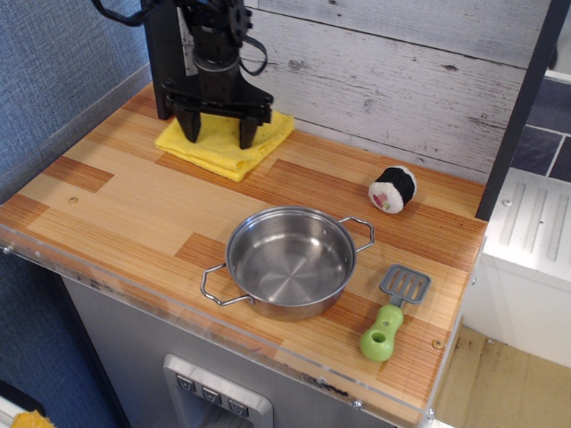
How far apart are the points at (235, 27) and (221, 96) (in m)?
0.079
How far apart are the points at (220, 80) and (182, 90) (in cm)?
4.7
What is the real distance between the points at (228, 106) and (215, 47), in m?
0.079
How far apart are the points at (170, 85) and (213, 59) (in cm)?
6.8
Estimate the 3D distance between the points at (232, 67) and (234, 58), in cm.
0.8
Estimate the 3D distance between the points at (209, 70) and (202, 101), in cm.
6.7
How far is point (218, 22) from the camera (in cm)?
43.0
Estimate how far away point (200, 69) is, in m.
0.456
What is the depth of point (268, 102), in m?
0.493
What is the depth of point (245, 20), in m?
0.446
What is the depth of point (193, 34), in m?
0.452
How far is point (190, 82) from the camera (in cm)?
50.4
